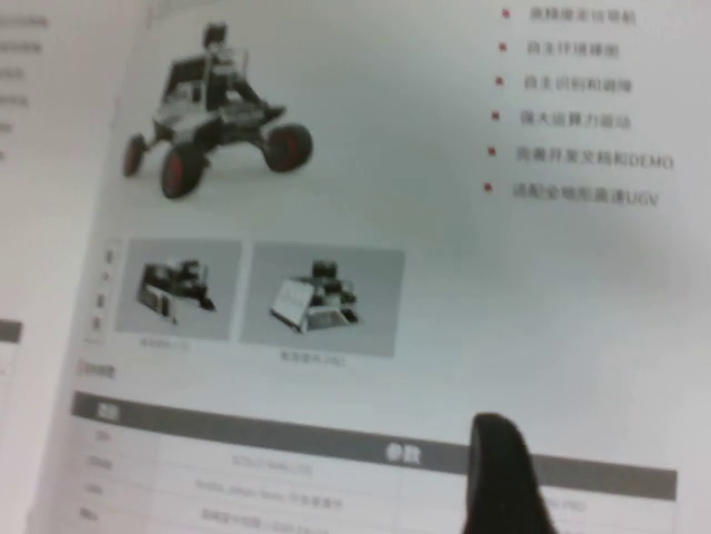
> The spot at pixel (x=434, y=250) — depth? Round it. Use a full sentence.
The depth of the spot at pixel (x=434, y=250) is 18 cm.
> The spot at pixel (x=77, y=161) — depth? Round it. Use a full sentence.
The depth of the spot at pixel (x=77, y=161) is 22 cm.
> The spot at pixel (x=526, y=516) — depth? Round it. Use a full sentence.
The depth of the spot at pixel (x=526, y=516) is 8 cm.
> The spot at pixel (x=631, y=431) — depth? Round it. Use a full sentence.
The depth of the spot at pixel (x=631, y=431) is 16 cm.
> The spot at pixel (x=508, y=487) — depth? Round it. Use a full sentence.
The depth of the spot at pixel (x=508, y=487) is 9 cm.
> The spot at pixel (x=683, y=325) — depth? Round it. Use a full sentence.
The depth of the spot at pixel (x=683, y=325) is 16 cm.
